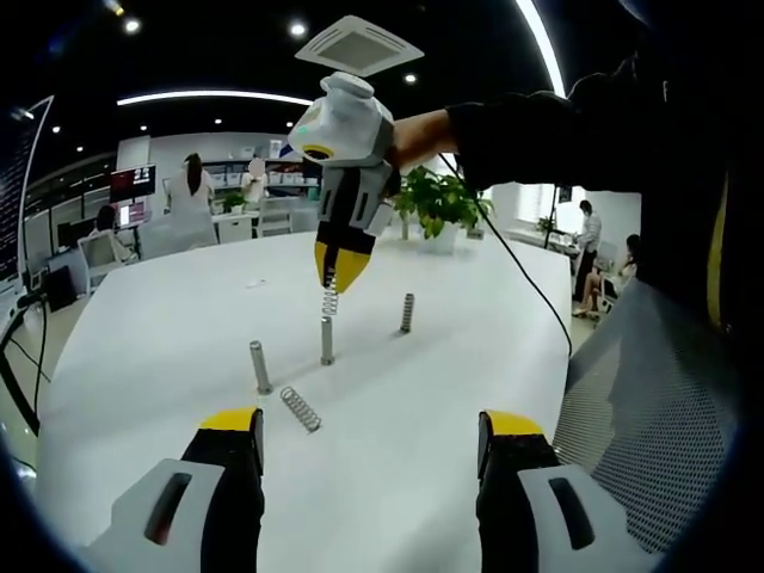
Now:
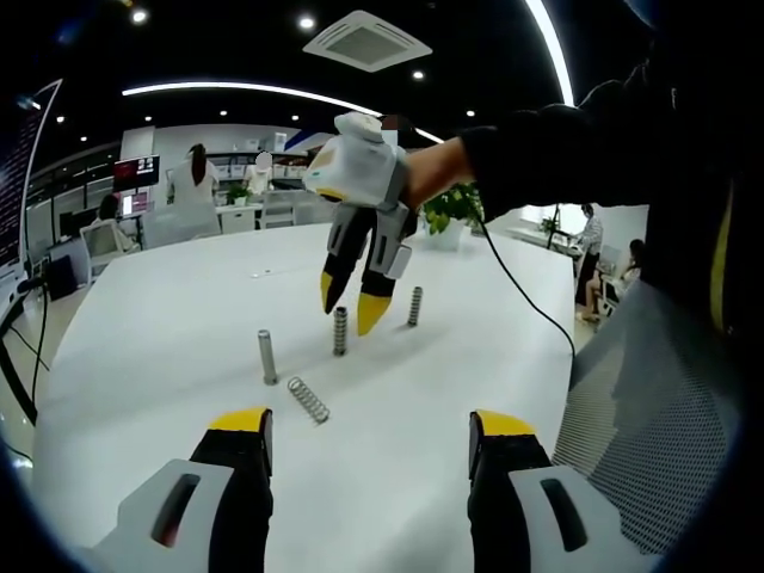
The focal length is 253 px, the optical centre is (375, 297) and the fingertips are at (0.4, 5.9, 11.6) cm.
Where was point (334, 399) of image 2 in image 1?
[327, 407]
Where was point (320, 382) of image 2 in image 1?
[312, 391]
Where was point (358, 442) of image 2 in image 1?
[350, 449]
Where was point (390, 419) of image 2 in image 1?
[382, 426]
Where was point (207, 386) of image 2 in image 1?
[202, 396]
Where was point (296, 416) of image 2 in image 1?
[288, 425]
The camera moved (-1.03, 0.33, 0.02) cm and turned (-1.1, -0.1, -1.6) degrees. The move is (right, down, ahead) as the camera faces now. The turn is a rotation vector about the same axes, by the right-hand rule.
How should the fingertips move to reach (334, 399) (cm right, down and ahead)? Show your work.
Same point in image 1: (327, 407)
Lens distortion: too large to triangulate
Estimated depth ≈ 22.4 cm
Right of the camera ≈ -3.9 cm
Down from the camera ≈ 9.7 cm
From the fingertips = (right, down, depth) - fingertips = (-3.9, 9.7, 22.4) - (0.4, 5.9, 11.6) = (-4.3, 3.8, 10.8) cm
Is that point where the fingertips would close? no
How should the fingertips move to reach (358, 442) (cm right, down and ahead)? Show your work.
Same point in image 1: (350, 449)
Lens distortion: too large to triangulate
Estimated depth ≈ 18.2 cm
Right of the camera ≈ -1.4 cm
Down from the camera ≈ 11.8 cm
From the fingertips = (right, down, depth) - fingertips = (-1.4, 11.8, 18.2) - (0.4, 5.9, 11.6) = (-1.8, 5.9, 6.6) cm
Is that point where the fingertips would close? no
